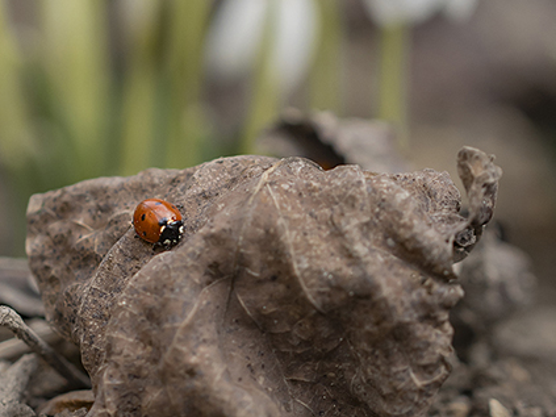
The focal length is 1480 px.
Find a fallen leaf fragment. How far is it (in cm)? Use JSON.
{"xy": [260, 294], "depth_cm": 17.2}
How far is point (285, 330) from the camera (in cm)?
17.3
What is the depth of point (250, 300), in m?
0.17
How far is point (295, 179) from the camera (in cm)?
17.5
